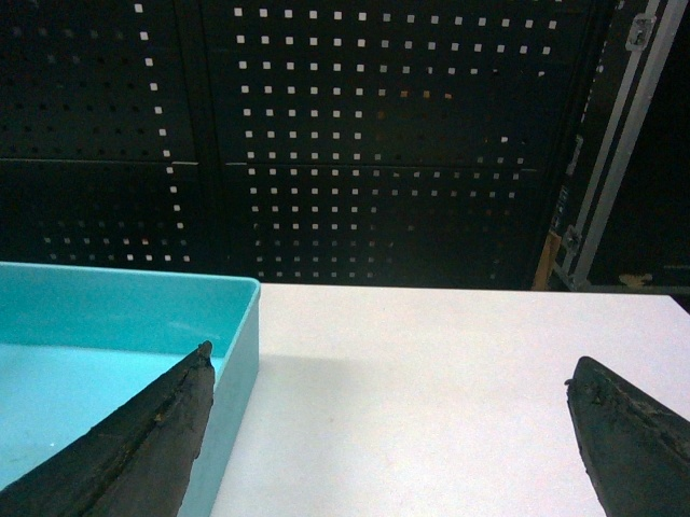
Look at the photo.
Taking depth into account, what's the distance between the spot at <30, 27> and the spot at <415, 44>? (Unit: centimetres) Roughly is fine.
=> 58cm
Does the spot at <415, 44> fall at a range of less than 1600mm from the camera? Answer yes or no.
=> Yes
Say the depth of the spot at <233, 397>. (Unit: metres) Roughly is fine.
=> 0.34m
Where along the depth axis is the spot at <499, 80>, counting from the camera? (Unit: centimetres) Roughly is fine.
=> 70cm
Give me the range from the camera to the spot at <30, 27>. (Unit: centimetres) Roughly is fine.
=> 65cm
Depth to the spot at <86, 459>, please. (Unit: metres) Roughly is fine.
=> 0.07m
